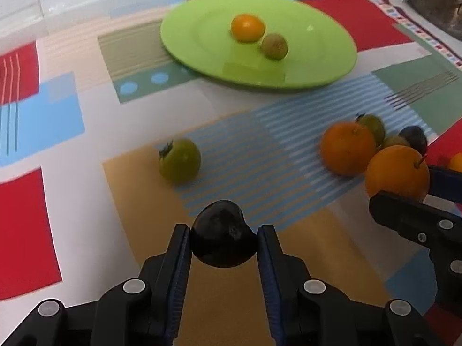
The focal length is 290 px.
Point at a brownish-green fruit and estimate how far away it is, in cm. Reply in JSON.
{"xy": [275, 48], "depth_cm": 26.0}
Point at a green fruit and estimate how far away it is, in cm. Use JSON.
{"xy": [178, 157], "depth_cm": 17.5}
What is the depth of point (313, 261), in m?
0.160
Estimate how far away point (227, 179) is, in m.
0.194
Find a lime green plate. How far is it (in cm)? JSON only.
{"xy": [194, 30], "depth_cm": 29.5}
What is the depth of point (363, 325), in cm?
6.3
